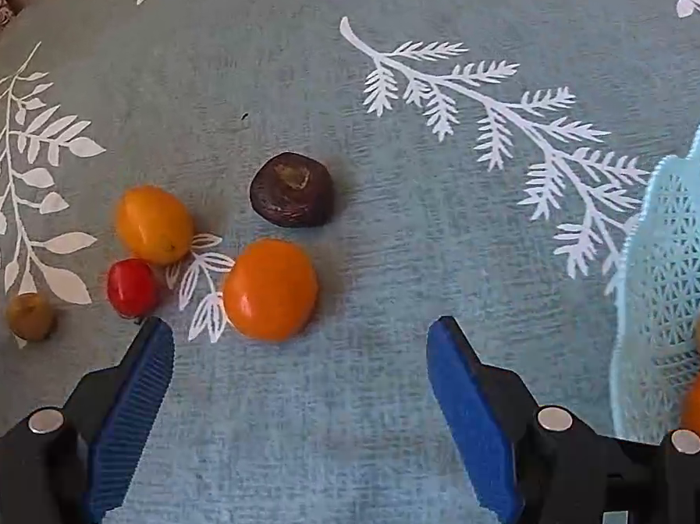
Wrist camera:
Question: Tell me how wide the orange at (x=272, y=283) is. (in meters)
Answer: around 0.036 m

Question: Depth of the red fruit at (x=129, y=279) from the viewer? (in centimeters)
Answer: around 21.4 cm

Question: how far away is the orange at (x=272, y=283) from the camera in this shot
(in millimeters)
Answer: around 186 mm

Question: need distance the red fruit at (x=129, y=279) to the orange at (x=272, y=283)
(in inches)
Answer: around 2.9 in

